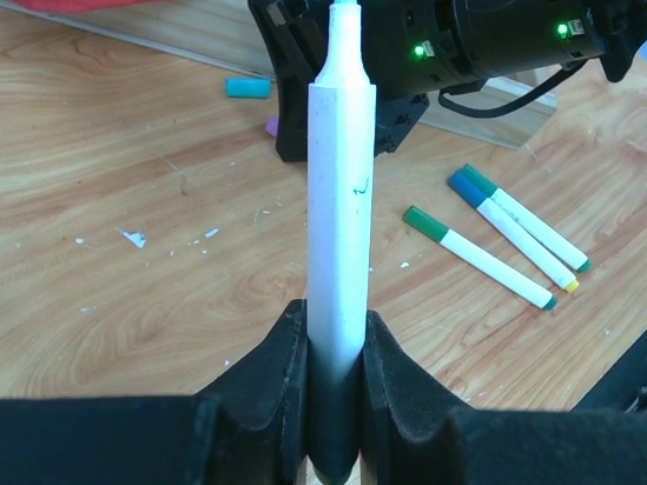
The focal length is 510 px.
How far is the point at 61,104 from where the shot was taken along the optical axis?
0.313 meters

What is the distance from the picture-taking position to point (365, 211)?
97 mm

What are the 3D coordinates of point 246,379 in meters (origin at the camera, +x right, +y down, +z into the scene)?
(-0.013, 0.024, 0.088)

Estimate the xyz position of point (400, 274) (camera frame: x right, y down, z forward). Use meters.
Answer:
(0.050, 0.021, 0.329)

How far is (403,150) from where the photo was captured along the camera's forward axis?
15.24 inches

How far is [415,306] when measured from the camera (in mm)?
321

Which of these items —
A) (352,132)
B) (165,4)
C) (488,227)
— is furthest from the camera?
(488,227)

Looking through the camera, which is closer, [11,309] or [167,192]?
[11,309]

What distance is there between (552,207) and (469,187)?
8.7 cm

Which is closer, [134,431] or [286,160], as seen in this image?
[134,431]

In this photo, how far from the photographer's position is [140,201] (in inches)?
11.70

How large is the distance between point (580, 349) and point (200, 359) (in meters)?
0.257

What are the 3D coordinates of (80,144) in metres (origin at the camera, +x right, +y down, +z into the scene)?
(-0.142, -0.058, 0.304)

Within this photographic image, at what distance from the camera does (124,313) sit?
0.863ft

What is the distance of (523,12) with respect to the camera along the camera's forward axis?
0.181 meters

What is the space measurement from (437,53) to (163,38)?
0.717ft

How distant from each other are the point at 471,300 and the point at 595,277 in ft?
0.406

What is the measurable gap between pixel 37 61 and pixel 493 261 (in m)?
0.322

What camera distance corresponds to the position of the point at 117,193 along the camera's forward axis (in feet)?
0.969

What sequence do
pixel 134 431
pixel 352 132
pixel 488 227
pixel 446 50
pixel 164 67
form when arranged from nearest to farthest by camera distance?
pixel 134 431
pixel 352 132
pixel 446 50
pixel 164 67
pixel 488 227

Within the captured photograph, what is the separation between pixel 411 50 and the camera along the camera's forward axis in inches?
8.44

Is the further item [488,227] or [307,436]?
[488,227]

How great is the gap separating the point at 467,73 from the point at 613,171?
328mm
